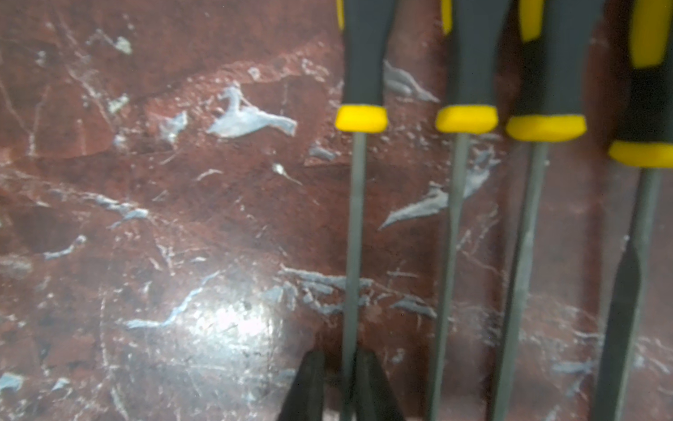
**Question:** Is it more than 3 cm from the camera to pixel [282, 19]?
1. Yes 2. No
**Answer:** 1

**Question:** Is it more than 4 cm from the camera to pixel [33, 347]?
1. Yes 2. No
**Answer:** 1

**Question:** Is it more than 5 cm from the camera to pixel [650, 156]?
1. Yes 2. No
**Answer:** 1

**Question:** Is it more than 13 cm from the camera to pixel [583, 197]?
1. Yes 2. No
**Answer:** 2

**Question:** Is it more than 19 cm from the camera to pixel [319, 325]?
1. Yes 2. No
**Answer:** 2

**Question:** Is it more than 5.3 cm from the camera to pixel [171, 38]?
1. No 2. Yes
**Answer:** 2

